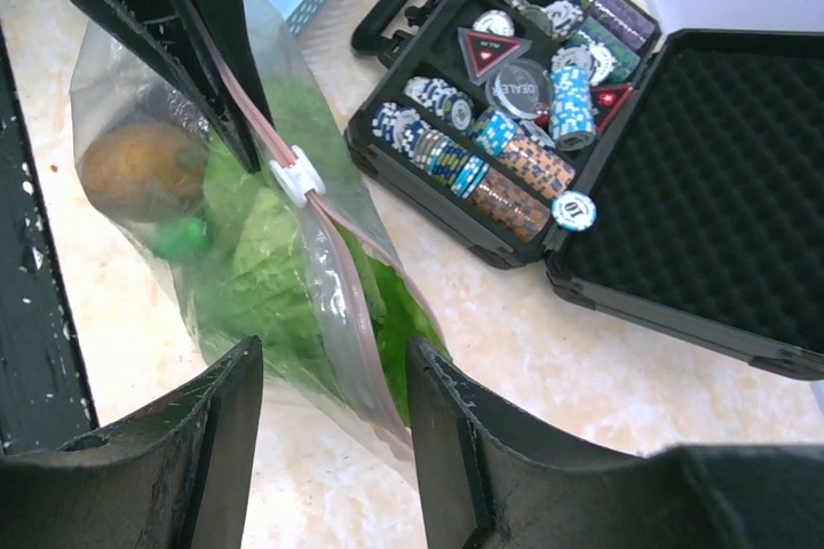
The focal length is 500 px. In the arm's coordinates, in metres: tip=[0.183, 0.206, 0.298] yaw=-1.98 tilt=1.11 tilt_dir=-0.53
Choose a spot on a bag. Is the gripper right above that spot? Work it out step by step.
Bag: at (285, 269)
Going straight down, the gripper lands at: (335, 346)
Gap right in the picture ≈ -0.016 m
Gap up in the picture ≈ 0.022 m
Picture right, in the arm's axes = (cos(yaw), sin(yaw)) = (cos(-1.98), sin(-1.98)) = (-0.398, -0.917)
Picture up, in the arm's axes = (-sin(yaw), cos(yaw)) = (0.917, -0.398)
Move = gap right × picture right + gap up × picture up = -0.016 × (-0.398, -0.917) + 0.022 × (0.917, -0.398) = (0.027, 0.006) m
Goal = tip + move = (0.183, 0.206) + (0.027, 0.006) = (0.210, 0.212) m
Length of the move = √(0.027² + 0.006²) = 0.028 m
Lined up (within 0.02 m)? 0.028 ≥ 0.02, so no
